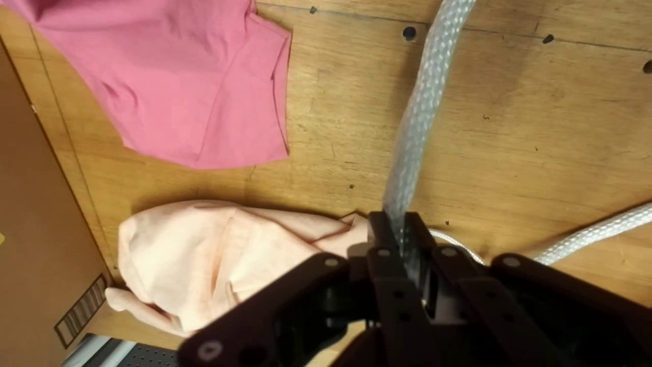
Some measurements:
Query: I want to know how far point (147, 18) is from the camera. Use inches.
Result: About 8.4 inches.
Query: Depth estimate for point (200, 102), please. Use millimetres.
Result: About 307 millimetres.
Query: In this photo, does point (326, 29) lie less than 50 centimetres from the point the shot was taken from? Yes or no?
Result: Yes.
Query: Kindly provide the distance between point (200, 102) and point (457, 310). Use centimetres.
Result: About 26.9 centimetres.
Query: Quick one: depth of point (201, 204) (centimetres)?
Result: About 34.0 centimetres.
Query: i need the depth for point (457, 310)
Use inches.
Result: About 4.0 inches.
